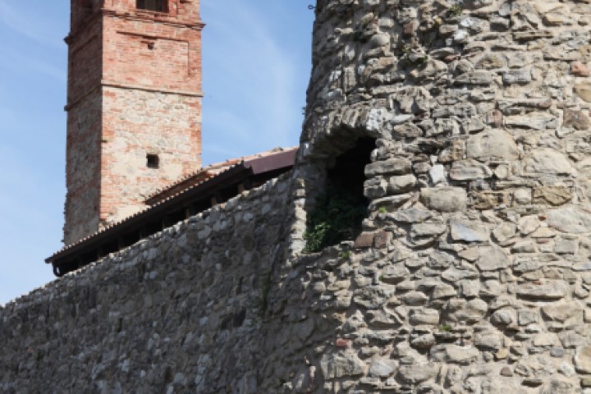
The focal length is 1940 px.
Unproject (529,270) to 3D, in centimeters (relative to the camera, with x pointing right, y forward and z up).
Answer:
(139, 1156, -44)

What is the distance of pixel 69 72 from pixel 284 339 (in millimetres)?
35012

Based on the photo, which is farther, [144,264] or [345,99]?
[144,264]

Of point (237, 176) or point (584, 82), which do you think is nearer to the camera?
point (584, 82)

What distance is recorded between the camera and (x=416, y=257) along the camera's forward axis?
39.0ft

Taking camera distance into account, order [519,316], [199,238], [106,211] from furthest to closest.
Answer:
[106,211], [199,238], [519,316]

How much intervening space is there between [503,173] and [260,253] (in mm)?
4997

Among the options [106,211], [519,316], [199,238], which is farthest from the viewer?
[106,211]

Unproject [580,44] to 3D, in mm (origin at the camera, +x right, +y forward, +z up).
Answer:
(1773, 12078, 947)

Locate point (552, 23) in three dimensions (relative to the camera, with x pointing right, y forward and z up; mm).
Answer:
(1599, 12111, 1082)

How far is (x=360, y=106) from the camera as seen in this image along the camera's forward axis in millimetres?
12706

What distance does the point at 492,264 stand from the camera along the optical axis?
11.6 meters

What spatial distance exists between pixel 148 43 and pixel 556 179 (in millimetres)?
33874

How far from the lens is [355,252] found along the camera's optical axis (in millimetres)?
12276

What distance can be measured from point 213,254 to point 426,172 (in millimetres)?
5818

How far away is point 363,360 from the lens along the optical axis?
39.1 ft

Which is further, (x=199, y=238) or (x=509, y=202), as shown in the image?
(x=199, y=238)

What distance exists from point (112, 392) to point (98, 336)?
1137 millimetres

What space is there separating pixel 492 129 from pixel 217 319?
19.2 ft

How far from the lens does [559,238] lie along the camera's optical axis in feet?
38.2

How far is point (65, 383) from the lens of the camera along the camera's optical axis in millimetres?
22128

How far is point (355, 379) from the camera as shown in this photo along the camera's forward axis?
11.9m

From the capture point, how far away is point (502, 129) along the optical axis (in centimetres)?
1192
